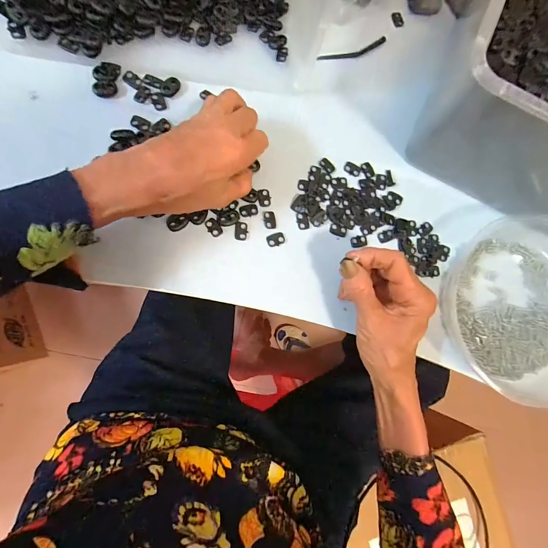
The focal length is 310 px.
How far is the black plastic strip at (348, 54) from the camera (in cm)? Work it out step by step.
Opposite edges: (317, 61), (386, 39)
Actual size ≈ 8.3 cm
Size in pixels = √((386 − 317)² + (61 − 39)²) = 72 px
Distance from the camera = focal length × actual size / size in pixels = 310 × 8.3 / 72 = 35.7 cm
